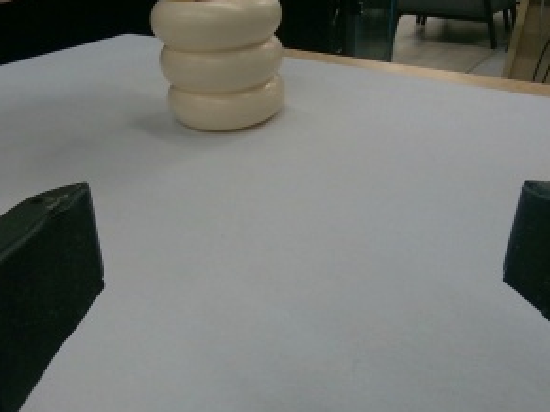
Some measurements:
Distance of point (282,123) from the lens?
The camera is 35.1 centimetres from point (282,123).
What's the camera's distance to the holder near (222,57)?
Looks like 30.6 centimetres.
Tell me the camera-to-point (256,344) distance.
Somewhere near 16.8 centimetres.
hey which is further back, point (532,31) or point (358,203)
Point (532,31) sits farther back.
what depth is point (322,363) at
It's 15.9 centimetres away.
